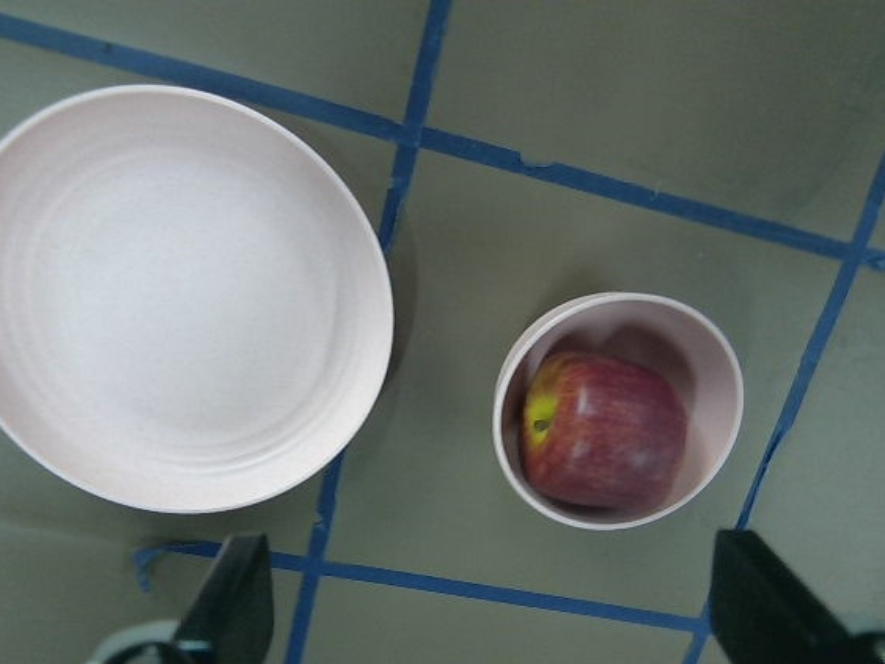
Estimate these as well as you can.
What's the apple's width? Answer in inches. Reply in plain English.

Just about 3.0 inches.

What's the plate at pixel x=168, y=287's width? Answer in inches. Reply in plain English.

Just about 7.9 inches.

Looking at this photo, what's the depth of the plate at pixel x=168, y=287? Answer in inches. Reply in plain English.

That's 14.0 inches.

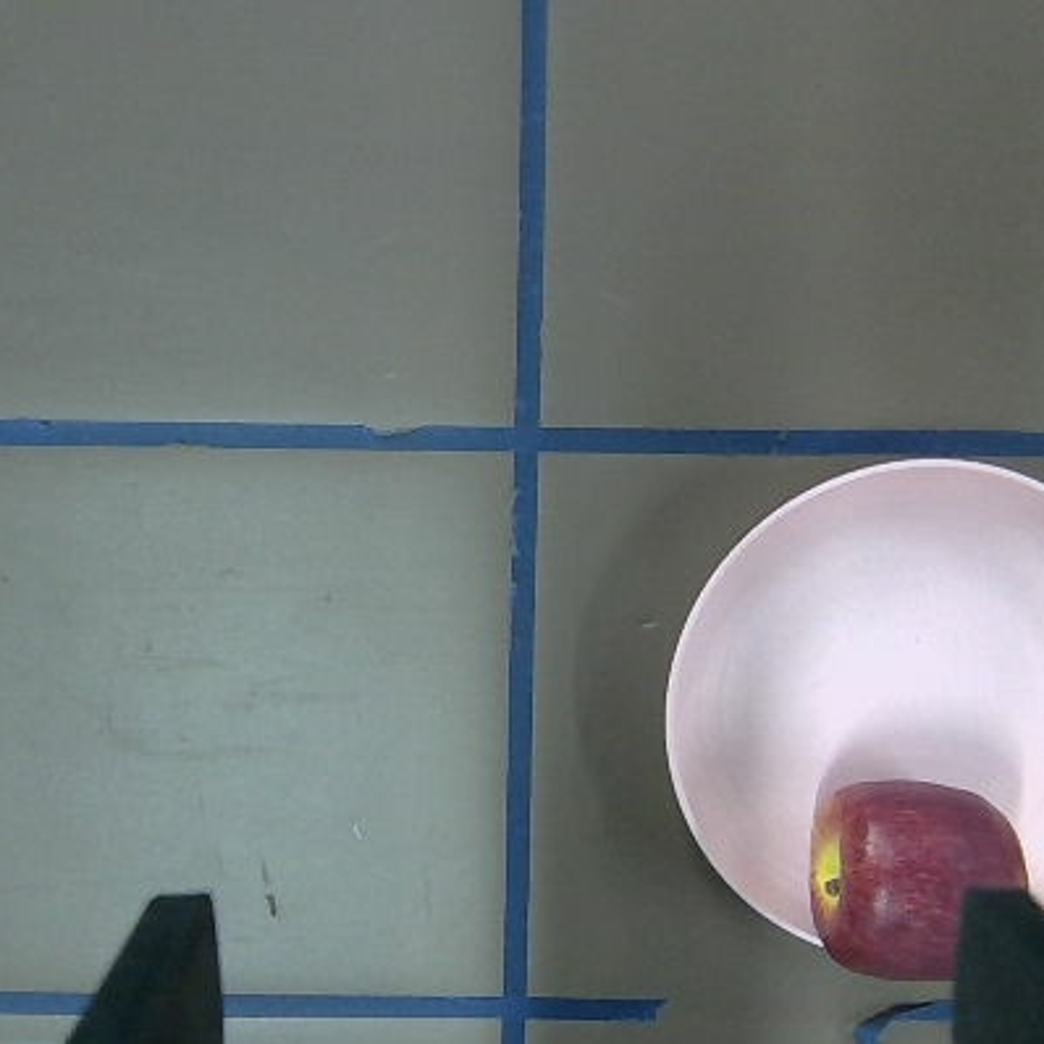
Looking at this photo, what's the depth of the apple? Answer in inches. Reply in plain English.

That's 17.1 inches.

